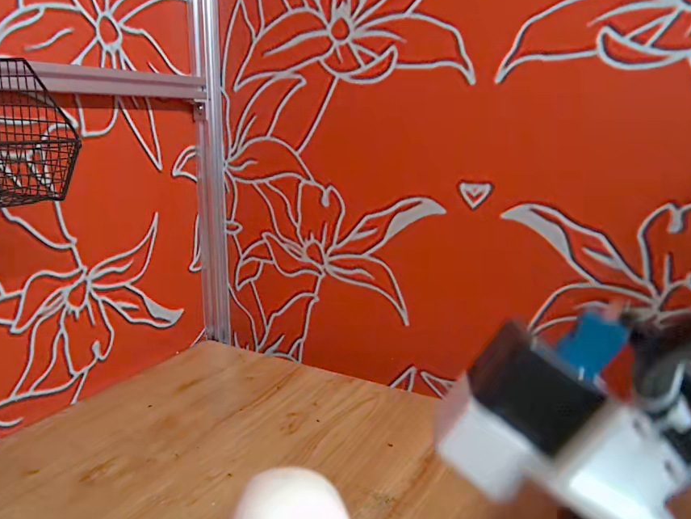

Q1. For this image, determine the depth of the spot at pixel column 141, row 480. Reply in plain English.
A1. 53.2cm.

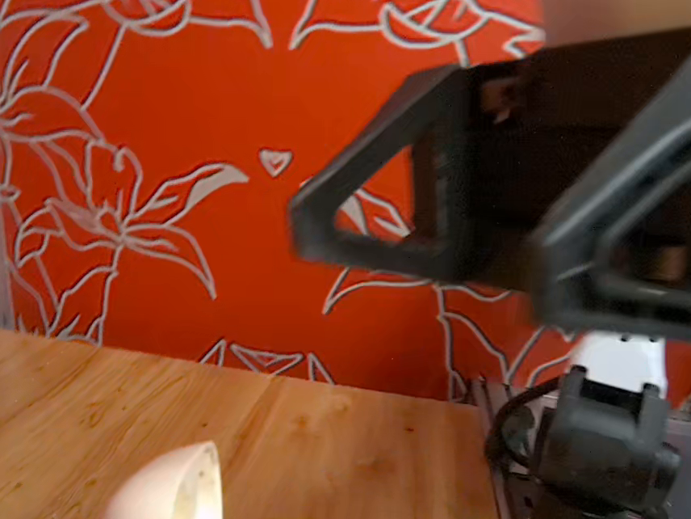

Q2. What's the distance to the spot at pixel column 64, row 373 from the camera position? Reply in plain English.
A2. Approximately 64.3cm.

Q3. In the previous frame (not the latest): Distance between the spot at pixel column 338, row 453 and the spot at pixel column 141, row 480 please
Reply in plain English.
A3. approx 21.8cm

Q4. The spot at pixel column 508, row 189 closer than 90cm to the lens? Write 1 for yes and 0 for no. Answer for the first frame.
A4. 1

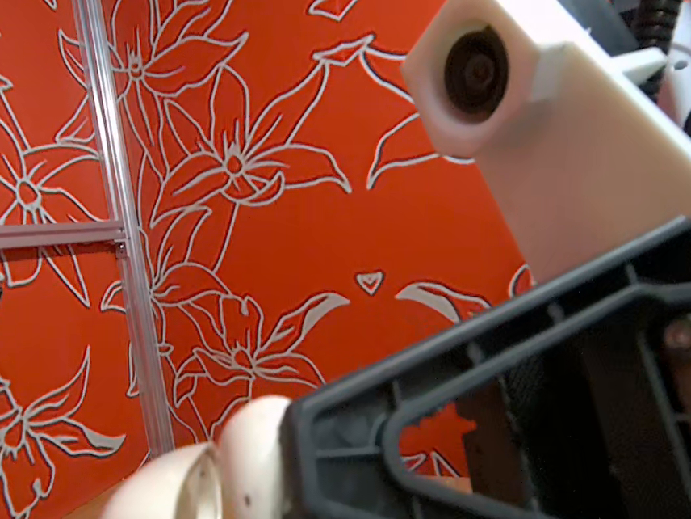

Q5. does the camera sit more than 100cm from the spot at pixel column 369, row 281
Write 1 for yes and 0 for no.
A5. 0

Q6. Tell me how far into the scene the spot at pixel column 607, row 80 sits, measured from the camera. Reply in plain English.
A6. Maybe 12.8cm.

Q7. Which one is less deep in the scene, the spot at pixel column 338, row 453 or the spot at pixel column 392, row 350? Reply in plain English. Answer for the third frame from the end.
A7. The spot at pixel column 338, row 453 is closer.

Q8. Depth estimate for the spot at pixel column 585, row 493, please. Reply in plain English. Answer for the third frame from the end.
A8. 15.5cm, roughly.

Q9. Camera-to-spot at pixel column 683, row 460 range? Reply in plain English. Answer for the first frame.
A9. It's about 16.3cm away.

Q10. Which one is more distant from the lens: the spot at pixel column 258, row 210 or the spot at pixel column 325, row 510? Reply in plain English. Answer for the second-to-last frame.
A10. The spot at pixel column 258, row 210 is the more distant one.

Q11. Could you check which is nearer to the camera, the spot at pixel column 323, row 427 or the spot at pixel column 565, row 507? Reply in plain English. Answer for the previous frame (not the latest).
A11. The spot at pixel column 565, row 507, it seems.

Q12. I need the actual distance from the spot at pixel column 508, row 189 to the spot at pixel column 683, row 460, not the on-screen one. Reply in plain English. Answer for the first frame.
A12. 60.1cm

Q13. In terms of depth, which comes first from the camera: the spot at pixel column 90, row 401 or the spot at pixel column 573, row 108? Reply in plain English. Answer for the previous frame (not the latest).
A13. That's the spot at pixel column 573, row 108.

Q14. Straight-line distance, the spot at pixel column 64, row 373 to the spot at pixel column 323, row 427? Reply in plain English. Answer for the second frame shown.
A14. That's roughly 33.7cm.

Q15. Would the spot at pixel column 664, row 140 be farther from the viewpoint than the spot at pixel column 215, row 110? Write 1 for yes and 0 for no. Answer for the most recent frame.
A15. 0

